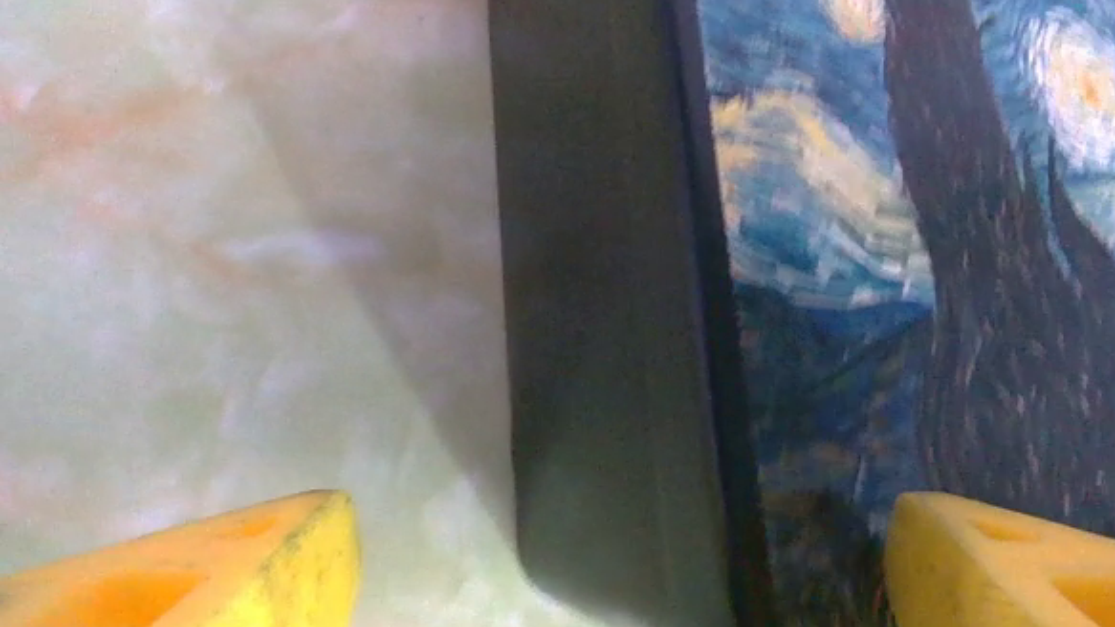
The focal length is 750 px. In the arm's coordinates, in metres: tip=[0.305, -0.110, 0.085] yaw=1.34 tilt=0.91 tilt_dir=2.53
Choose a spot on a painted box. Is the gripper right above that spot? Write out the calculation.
Painted box: at (918, 172)
Spot straight below the gripper: (473, 483)
Gap right in the image: about 0.041 m
Gap up in the image: about 0.045 m
Image right, in the arm's axes = (cos(yaw), sin(yaw)) = (cos(1.34), sin(1.34)) = (0.229, 0.973)
Image up, in the arm's axes = (-sin(yaw), cos(yaw)) = (-0.973, 0.229)
Move = gap right * image right + gap up * image up = 0.041 * (0.229, 0.973) + 0.045 * (-0.973, 0.229) = (-0.034, 0.050) m
Goal = tip + move = (0.305, -0.110) + (-0.034, 0.050) = (0.271, -0.060) m
Distance to move = sqrt((-0.034)^2 + 0.050^2) = 0.060 m
Lined up (within 0.02 m)? 0.060 >= 0.02, so no
